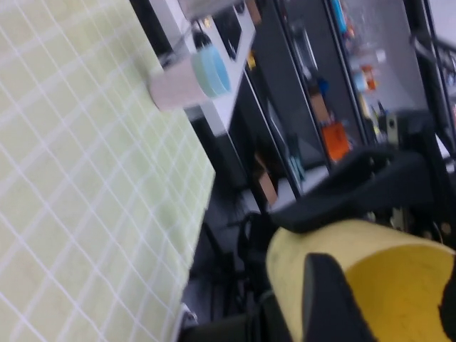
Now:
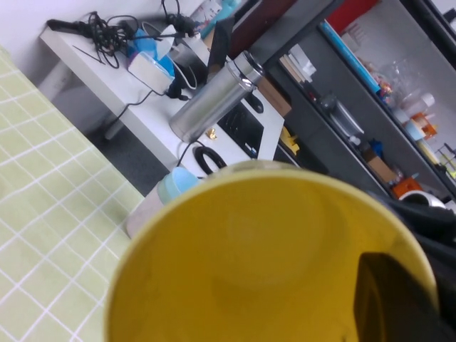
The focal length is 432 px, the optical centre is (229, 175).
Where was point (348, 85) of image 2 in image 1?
[319, 17]
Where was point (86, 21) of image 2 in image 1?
out of view
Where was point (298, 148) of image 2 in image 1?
[254, 64]
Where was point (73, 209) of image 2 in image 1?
[114, 52]
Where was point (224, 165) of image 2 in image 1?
hidden
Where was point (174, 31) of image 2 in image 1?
out of view
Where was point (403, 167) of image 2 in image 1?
[337, 112]
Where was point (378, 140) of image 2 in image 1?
[326, 80]
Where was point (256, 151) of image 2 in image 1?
[234, 52]
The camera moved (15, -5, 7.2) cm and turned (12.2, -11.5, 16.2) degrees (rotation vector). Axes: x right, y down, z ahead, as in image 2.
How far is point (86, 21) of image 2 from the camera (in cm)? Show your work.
Match in image 1: out of view, so can't triangulate
Depth ≈ 98.9 cm
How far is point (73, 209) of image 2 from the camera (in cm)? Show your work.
Match in image 1: (114, 52)
Lens distortion: small
Corrected for the turn = (114, 52) rotated by (-12.2, 11.5, -16.2) degrees = (189, 171)
Parallax in x = 189 − 73 = 116 px
Pixels from centre = 189 − 229 = -40 px
Depth = (focal length × move right − pixels from centre × move ahead) / parallax = (432 × 15 − (-40) × 7.2) / 116 = (6480 − (-288)) / 116 = 6768 / 116 = 58.3 cm
